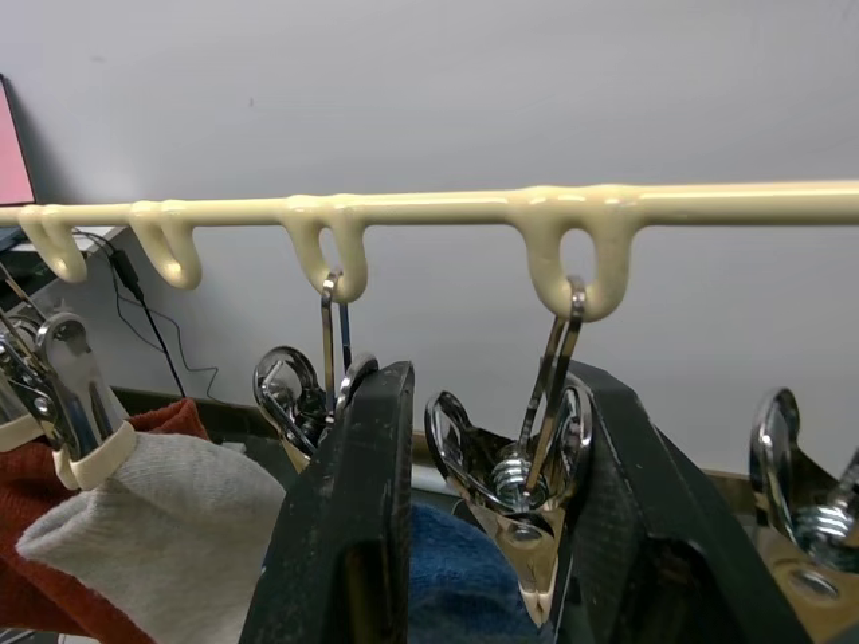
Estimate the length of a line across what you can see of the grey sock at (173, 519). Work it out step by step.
True span ≈ 5.9 cm
Opposite edges: (117, 607), (220, 447)
Span in pixels = √((220 - 117)² + (607 - 447)²) = 190 px
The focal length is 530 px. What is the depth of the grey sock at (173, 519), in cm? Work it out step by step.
Depth = focal length · true span / span in pixels = 530 · 5.9 / 190 = 16.5 cm
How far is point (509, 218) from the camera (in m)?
0.076
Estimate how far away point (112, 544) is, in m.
0.148
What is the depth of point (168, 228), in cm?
10.0
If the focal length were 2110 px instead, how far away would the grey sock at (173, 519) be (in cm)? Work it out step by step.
Depth = focal length · true span / span in pixels = 2110 · 5.9 / 190 = 65.5 cm
